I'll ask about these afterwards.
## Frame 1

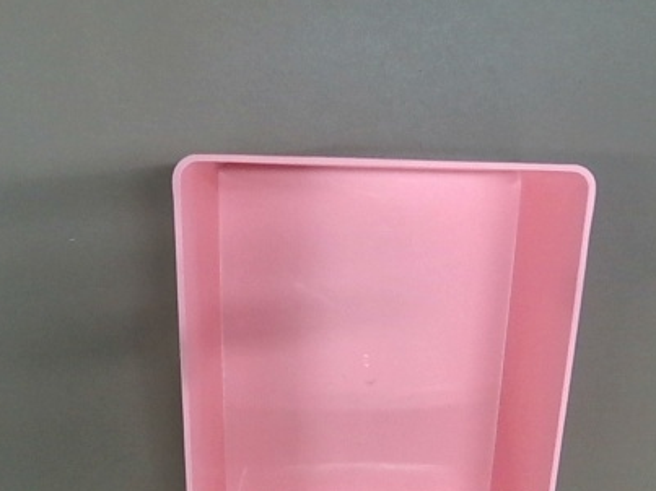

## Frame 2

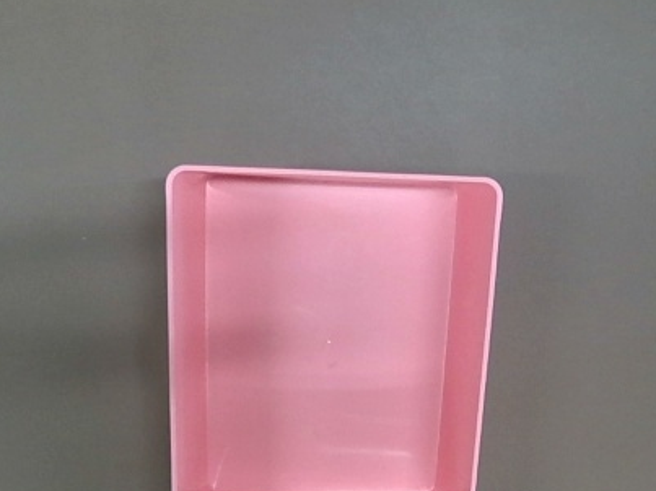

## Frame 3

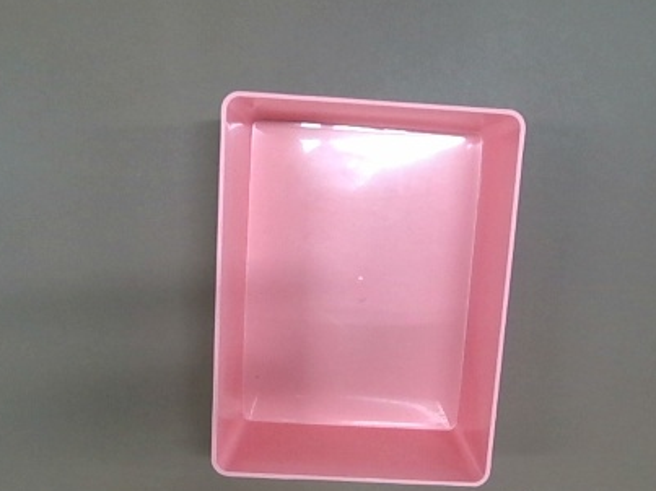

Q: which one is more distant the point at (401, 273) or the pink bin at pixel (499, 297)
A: The point at (401, 273)
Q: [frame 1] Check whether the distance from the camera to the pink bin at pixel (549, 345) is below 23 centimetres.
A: No
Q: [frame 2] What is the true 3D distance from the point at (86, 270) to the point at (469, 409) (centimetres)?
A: 34.7 centimetres
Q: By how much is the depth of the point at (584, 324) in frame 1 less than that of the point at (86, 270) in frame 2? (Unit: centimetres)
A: 7.6 centimetres
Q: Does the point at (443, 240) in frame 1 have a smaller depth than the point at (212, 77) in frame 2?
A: Yes
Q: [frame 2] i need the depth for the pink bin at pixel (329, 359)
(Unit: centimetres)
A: 57.4 centimetres
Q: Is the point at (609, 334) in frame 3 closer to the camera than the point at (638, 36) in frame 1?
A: No
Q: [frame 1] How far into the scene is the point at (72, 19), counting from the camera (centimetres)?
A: 42.6 centimetres
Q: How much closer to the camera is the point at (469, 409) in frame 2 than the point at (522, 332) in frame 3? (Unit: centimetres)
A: 11.3 centimetres
